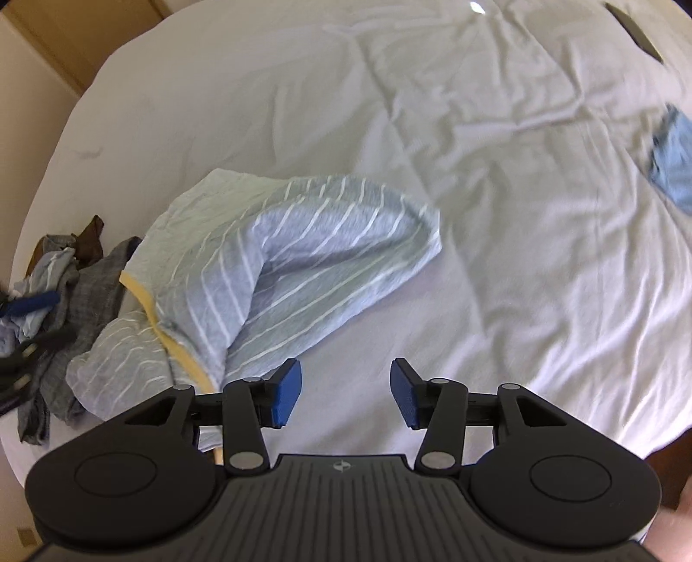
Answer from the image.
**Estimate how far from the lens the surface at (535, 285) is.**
~244 mm

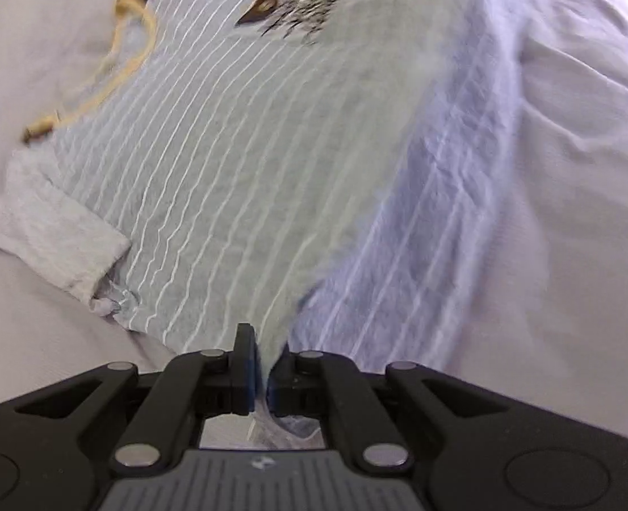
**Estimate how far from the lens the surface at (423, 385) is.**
~91 mm

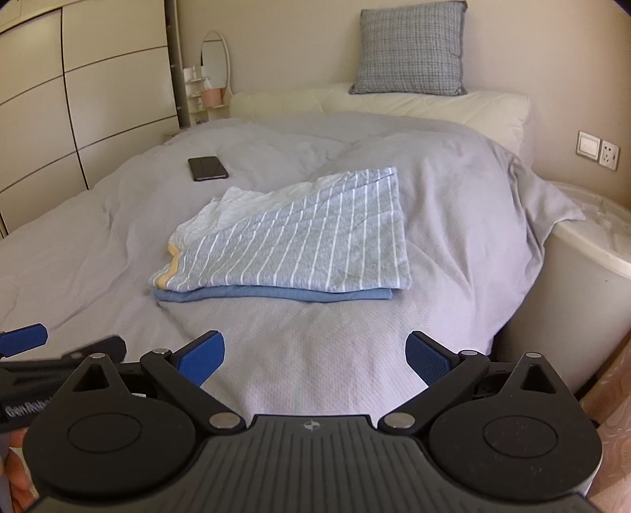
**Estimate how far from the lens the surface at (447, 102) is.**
~715 mm

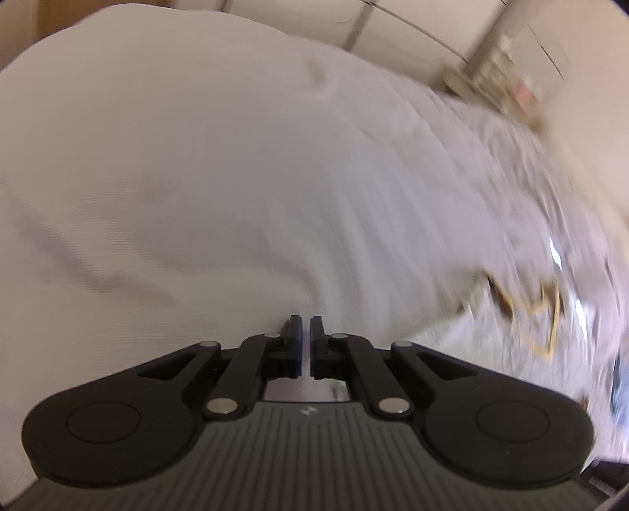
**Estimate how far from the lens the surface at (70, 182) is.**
~140 mm

